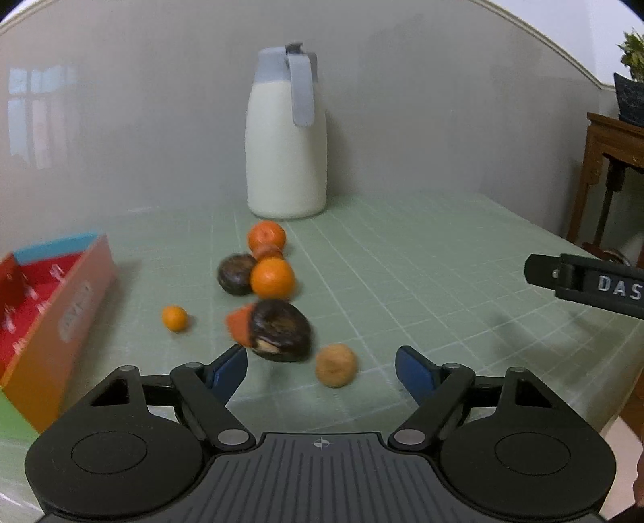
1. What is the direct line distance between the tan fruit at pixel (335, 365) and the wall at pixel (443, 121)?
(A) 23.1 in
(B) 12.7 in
(A) 23.1 in
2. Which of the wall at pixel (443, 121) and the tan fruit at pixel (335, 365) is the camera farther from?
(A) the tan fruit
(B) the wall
(B) the wall
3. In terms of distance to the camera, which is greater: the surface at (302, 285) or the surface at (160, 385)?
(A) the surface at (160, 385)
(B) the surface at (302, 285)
(B) the surface at (302, 285)
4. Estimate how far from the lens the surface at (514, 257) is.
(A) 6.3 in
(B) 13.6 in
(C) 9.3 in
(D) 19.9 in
(B) 13.6 in
